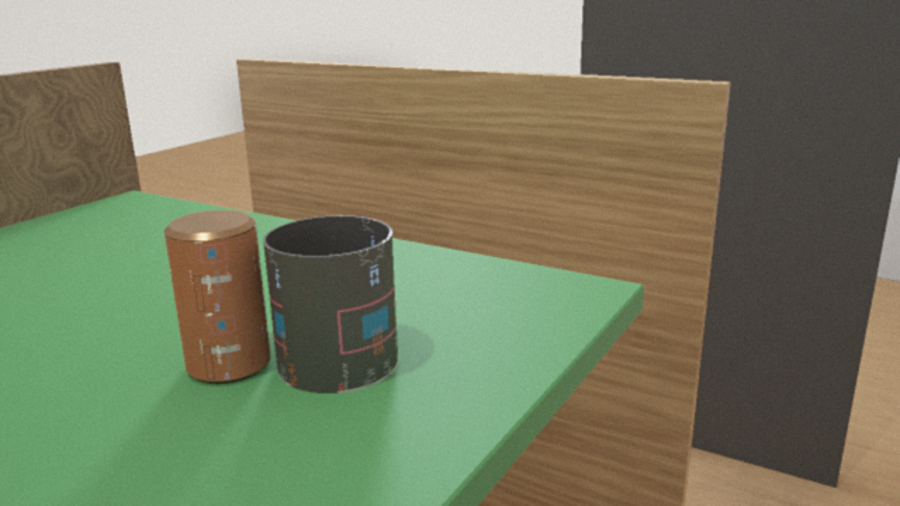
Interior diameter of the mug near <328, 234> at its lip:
9.3 centimetres
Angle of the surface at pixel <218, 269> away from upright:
0 deg
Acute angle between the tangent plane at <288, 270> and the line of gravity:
0 deg
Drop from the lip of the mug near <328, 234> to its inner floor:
10.4 centimetres
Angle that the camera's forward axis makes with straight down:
70 deg
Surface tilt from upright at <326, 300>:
0 deg
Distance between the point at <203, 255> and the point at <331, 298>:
9.7 centimetres
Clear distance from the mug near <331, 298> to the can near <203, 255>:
0.6 centimetres
